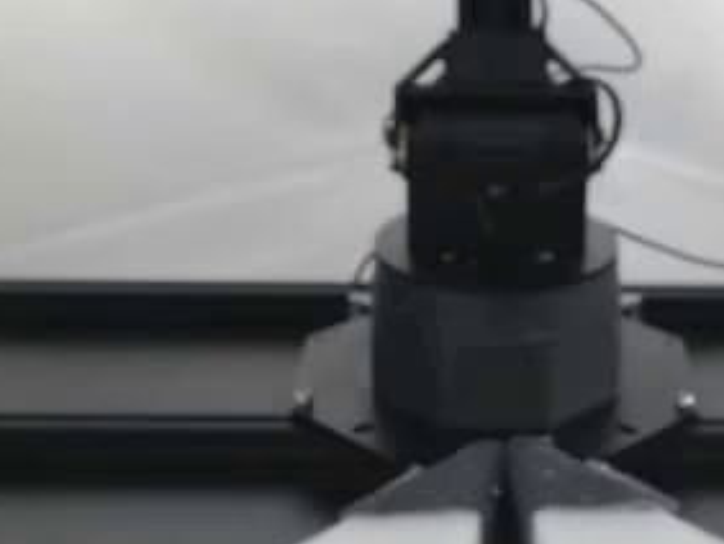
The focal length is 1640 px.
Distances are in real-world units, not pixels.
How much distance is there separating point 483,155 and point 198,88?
0.406m

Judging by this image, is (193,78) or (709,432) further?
(193,78)

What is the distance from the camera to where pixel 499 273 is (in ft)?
2.520

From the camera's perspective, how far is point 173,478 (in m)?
0.793

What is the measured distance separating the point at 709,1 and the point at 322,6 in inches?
10.01

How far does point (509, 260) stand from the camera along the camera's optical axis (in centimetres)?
76.4

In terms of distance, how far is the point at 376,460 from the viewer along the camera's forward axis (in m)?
0.772

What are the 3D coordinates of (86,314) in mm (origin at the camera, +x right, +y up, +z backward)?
(-158, -25, -965)

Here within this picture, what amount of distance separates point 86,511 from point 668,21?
18.31 inches

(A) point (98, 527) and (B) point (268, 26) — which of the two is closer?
(A) point (98, 527)

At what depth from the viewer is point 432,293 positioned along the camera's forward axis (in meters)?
0.762

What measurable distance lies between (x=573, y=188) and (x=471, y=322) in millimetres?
78

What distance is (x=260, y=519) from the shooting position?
0.755 metres

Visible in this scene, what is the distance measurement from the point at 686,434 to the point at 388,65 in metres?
0.408

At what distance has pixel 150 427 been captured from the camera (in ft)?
2.661

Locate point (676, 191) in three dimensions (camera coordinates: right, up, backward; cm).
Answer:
(19.7, 5.2, -102.6)

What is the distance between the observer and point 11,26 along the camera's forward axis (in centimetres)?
105.6

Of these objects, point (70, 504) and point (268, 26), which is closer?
point (70, 504)

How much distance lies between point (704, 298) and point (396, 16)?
0.297 meters

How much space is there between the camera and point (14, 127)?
1.077 metres

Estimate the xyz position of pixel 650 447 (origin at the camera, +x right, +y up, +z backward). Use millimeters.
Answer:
(136, -83, -765)
